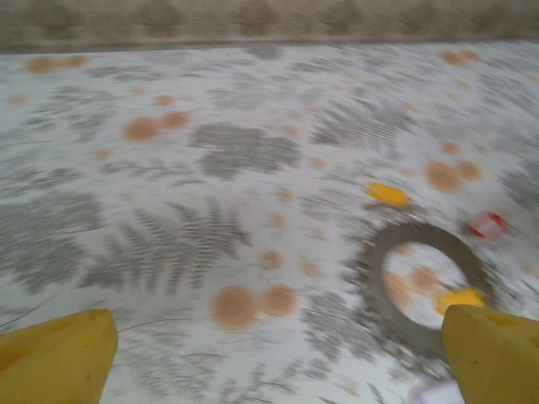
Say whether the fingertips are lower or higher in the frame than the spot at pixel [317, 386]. higher
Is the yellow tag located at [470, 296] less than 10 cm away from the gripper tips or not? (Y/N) N
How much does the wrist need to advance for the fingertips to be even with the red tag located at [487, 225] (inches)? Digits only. 9.9
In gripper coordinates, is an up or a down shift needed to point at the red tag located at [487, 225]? down
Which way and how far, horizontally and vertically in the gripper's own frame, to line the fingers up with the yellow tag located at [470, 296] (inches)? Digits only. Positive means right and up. (+7.5, -5.9)
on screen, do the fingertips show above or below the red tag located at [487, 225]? below
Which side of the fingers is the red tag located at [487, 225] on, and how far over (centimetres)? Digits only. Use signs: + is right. +24.0
